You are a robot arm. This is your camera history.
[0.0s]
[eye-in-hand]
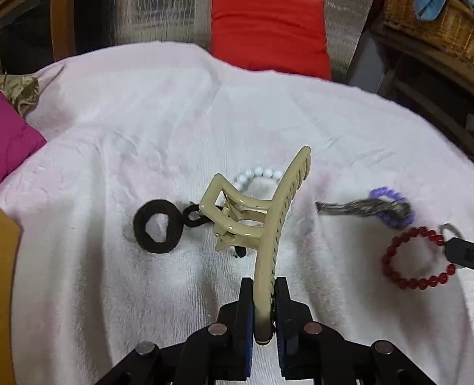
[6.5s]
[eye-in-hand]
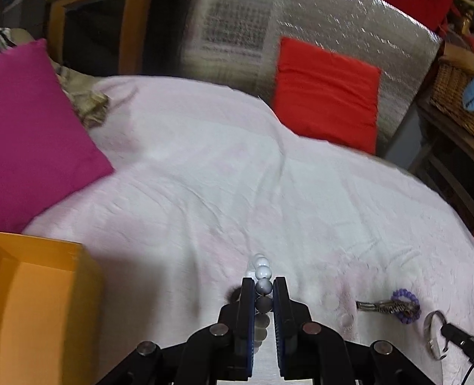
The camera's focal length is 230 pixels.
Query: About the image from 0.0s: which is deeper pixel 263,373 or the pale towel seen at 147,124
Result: pale towel seen at 147,124
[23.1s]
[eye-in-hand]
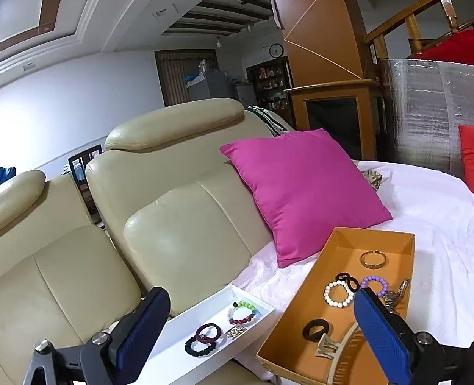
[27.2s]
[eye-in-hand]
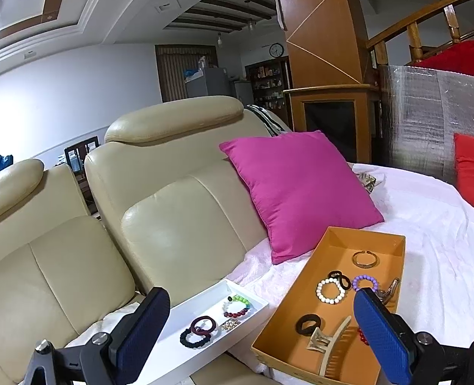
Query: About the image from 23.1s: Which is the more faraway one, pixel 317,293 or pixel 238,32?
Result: pixel 238,32
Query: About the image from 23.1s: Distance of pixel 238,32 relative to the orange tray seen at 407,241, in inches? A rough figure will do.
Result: 210
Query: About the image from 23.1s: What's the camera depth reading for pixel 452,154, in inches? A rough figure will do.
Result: 30
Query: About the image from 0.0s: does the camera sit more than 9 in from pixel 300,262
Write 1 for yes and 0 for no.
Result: 0
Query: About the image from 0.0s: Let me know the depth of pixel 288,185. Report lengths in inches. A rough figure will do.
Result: 5
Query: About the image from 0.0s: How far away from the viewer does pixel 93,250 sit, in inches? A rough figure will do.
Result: 6
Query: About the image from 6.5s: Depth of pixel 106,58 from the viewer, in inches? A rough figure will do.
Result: 24
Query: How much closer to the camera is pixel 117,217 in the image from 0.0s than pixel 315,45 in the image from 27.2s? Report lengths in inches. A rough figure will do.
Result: 30
